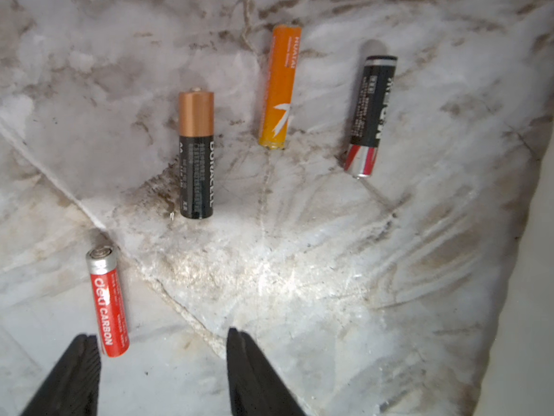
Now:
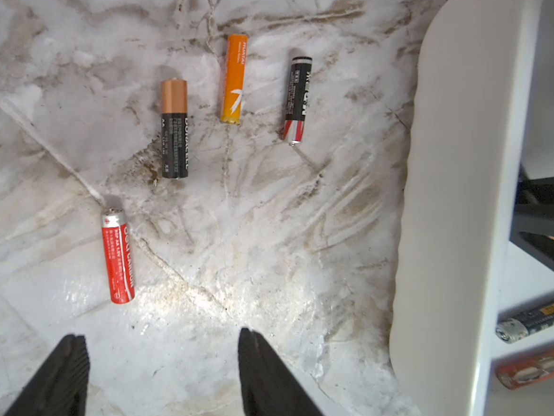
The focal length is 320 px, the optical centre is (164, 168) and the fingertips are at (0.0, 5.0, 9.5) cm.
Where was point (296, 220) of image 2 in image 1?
[354, 269]
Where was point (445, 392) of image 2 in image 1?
out of view
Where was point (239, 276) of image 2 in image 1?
[275, 330]
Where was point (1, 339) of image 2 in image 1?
[6, 371]
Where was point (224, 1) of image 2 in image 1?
out of view
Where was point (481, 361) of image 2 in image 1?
out of view
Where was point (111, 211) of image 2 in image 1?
[101, 255]
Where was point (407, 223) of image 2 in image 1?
[518, 284]
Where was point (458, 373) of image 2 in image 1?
out of view
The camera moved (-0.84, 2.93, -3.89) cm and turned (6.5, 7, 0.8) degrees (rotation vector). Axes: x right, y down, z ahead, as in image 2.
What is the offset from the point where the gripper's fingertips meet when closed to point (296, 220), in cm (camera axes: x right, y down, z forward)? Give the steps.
In image 1: (354, 269)
Lens distortion: small
With the camera's turn undone = (354, 269) rotated by (-6.5, -7, -0.8) degrees = (313, 300)
Disparity in y = 300 − 220 = 80 px
Pixels from centre = 300 − 168 = 132 px
Depth = (focal length × move down − pixels from centre × move ahead) ÷ disparity = (320 × 2.93 − 132 × (-3.89)) ÷ 80 = (937.6 − (-513.48)) ÷ 80 = 1451.08 ÷ 80 = 18.1 cm
Right of the camera ≈ 7.4 cm
Down from the camera ≈ 2.7 cm
From the fingertips = (right, down, depth) − fingertips = (7.4, 2.7, 18.1) − (0.0, 5.0, 9.5) = (7.4, -2.3, 8.6) cm
Is that point where the fingertips would close? no
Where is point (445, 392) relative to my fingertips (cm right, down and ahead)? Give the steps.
In image 1: out of view, so can't triangulate
Depth ≈ 14.0 cm
Right of the camera ≈ 12.4 cm
Down from the camera ≈ 9.2 cm
From the fingertips = (right, down, depth) − fingertips = (12.4, 9.2, 14.0) − (0.0, 5.0, 9.5) = (12.4, 4.2, 4.5) cm
Is that point where the fingertips would close? no
